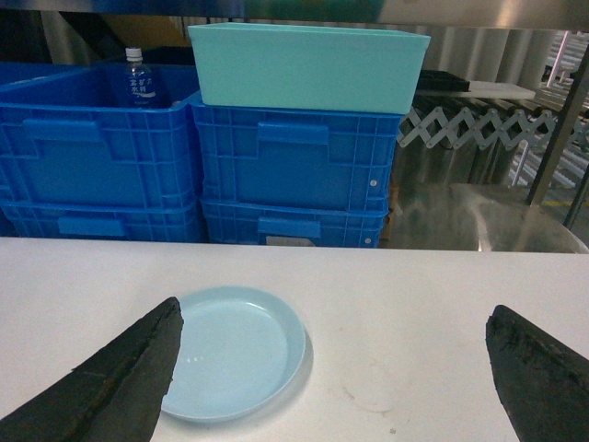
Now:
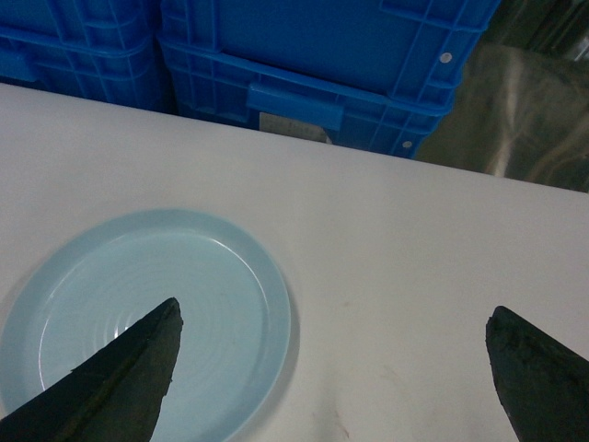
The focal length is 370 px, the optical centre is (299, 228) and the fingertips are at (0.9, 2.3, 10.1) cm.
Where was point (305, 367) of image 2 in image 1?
[319, 365]
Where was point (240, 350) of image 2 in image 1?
[273, 360]
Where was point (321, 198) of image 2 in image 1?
[315, 275]
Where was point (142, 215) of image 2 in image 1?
[201, 294]
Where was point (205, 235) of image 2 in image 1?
[242, 302]
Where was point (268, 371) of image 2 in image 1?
[294, 366]
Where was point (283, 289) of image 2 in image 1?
[298, 322]
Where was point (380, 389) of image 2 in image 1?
[371, 371]
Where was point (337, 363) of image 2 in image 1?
[340, 360]
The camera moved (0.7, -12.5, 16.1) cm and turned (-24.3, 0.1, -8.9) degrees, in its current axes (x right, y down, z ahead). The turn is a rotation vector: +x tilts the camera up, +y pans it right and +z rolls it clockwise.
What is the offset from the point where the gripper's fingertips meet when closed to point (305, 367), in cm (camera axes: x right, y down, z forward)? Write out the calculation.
Same point in image 1: (319, 365)
Lens distortion: small
Without the rotation = (319, 365) rotated by (24.3, -0.1, 8.9) degrees = (309, 204)
Disparity in y = 204 - 367 = -163 px
Pixels from centre = 204 - 228 = -24 px
Depth = (focal length × move down - pixels from centre × move ahead) / disparity = (370 × (-12.5) - (-24) × 16.1) / (-163) = (-4625 - (-386.4)) / (-163) = -4238.6 / (-163) = 26.0 cm
Right of the camera = (x - centre x) × depth / focal length = (305 - 299) × 26.0 / 370 = 0.4 cm
Down from the camera = (y - centre y) × depth / focal length = (367 - 228) × 26.0 / 370 = 9.8 cm
Offset = (right, down, depth) - fingertips = (0.4, 9.8, 26.0) - (0.9, 2.3, 10.1) = (-0.5, 7.5, 15.9) cm
Would closing now pinch that exact spot? no
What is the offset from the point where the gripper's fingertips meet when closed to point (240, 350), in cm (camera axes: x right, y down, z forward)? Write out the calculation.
Same point in image 1: (273, 360)
Lens distortion: small
Without the rotation = (273, 360) rotated by (24.3, -0.1, 8.9) degrees = (267, 193)
Disparity in y = 193 - 350 = -157 px
Pixels from centre = 193 - 228 = -35 px
Depth = (focal length × move down - pixels from centre × move ahead) / disparity = (370 × (-12.5) - (-35) × 16.1) / (-157) = (-4625 - (-563.5)) / (-157) = -4061.5 / (-157) = 25.9 cm
Right of the camera = (x - centre x) × depth / focal length = (240 - 299) × 25.9 / 370 = -4.1 cm
Down from the camera = (y - centre y) × depth / focal length = (350 - 228) × 25.9 / 370 = 8.5 cm
Offset = (right, down, depth) - fingertips = (-4.1, 8.5, 25.9) - (0.9, 2.3, 10.1) = (-5.0, 6.2, 15.8) cm
Would closing now pinch that exact spot? no
